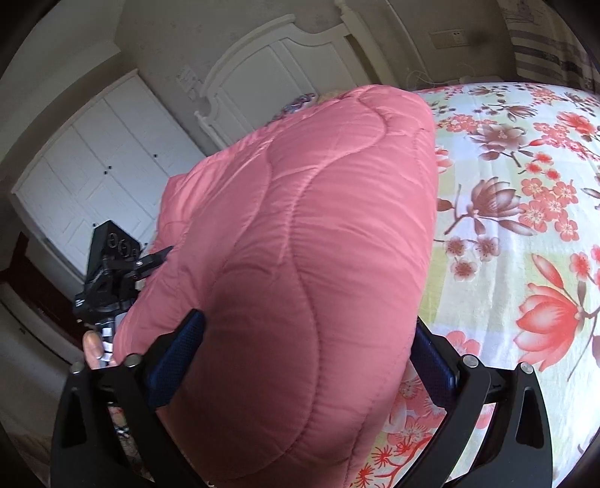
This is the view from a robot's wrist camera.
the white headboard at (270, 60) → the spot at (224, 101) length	0.57 m
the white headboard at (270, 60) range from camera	1.01 m
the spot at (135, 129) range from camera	1.59 m
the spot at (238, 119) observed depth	1.54 m
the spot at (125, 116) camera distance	1.49 m
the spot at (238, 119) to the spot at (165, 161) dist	0.90 m
